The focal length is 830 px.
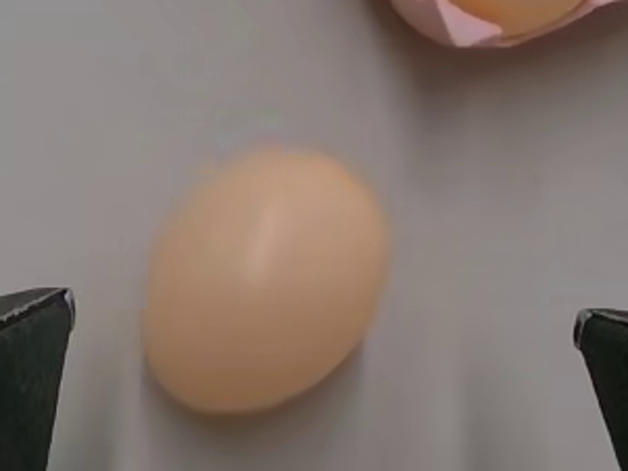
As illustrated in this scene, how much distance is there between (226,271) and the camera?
0.123 meters

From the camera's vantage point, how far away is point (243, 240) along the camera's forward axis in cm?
12.5

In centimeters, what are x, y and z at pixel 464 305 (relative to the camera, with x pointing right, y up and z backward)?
(3.0, -1.4, -16.4)

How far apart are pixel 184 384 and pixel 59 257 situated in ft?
0.115

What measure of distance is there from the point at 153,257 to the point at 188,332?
1.7cm

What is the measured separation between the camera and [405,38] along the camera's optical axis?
0.190 m

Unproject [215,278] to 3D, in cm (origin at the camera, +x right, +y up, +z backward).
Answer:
(-1.5, -0.6, -12.3)

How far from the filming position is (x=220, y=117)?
6.52 inches

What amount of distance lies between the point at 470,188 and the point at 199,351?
79 millimetres

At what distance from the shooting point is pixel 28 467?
0.083m

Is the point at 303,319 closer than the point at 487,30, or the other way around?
the point at 303,319

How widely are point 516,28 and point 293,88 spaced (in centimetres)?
4.6

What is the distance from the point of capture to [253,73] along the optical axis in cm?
17.3

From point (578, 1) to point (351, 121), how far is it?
51mm

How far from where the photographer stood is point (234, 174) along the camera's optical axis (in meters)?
0.134

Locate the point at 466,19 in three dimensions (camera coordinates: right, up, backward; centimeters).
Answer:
(3.0, 4.2, -16.4)

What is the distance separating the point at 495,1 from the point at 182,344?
92 millimetres

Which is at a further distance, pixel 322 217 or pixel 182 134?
pixel 182 134

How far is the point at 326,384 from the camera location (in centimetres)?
14.9

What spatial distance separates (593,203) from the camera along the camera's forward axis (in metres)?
0.185

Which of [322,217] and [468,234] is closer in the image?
[322,217]
